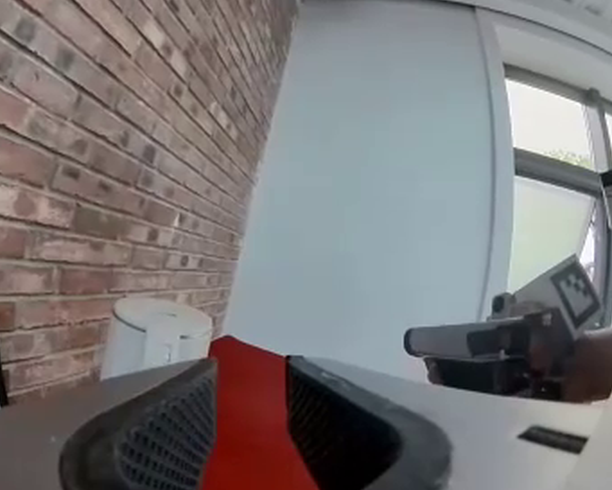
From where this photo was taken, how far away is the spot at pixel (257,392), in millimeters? around 701 millimeters
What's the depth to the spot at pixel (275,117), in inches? around 48.1 inches
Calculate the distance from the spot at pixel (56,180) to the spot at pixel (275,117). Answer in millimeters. around 1083 millimeters
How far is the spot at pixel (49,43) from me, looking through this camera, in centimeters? around 21.9 centimeters
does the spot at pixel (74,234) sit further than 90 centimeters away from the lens no
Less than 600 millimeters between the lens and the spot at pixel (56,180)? yes
